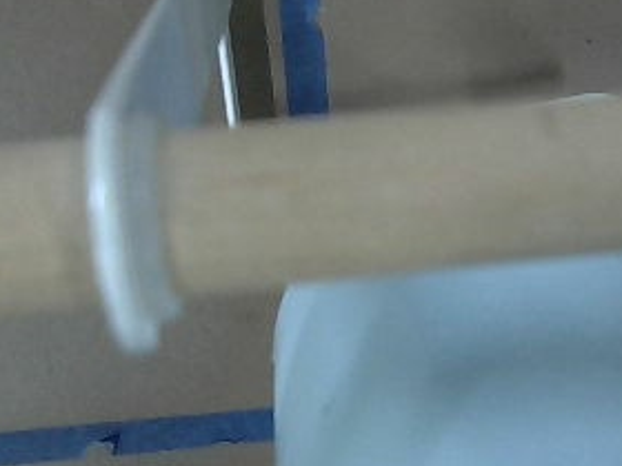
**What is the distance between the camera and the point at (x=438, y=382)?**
Around 12.8 cm.

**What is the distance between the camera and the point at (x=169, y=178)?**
Around 7.8 cm.

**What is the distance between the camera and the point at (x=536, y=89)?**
Around 25.1 cm.

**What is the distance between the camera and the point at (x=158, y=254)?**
Around 7.7 cm.

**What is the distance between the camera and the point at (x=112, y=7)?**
Around 24.4 cm.

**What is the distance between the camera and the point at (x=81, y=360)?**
Around 27.6 cm.

